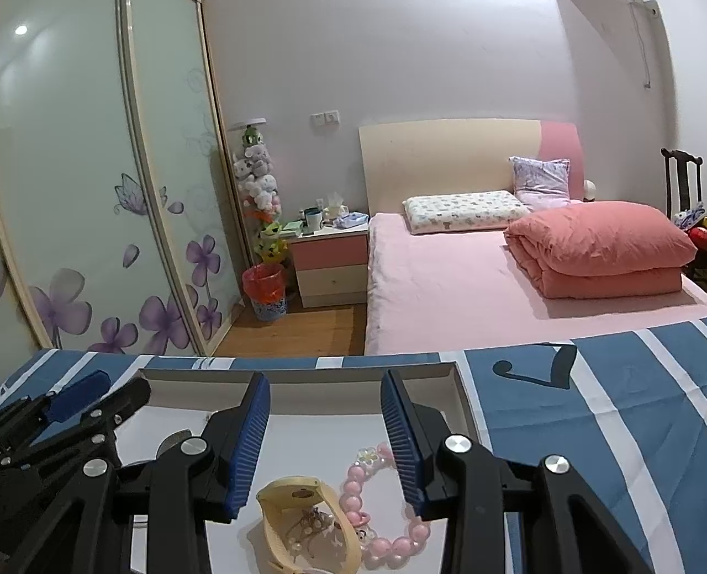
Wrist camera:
The point at (448, 365) is how far from the yellow clip at (307, 533)? Roughly is fine. Spell it out. Seventeen centimetres
Report the depth value at the yellow clip at (307, 533). Roughly is fine. Spell it out. Seventeen centimetres
Depth reading at the point at (340, 146)? Roughly is fine. Spell it out. One hundred ninety-seven centimetres
What's the z-distance of the point at (375, 225) from the camera? Roughly is fine. Spell it out. One hundred eighty-seven centimetres
From this vantage point, how far off is the point at (412, 446)? Roughly is fine. Spell it out. Eight centimetres
So is the point at (184, 354) further from the camera than 300 centimetres, would you say? Write 1 for yes and 0 for no. 0
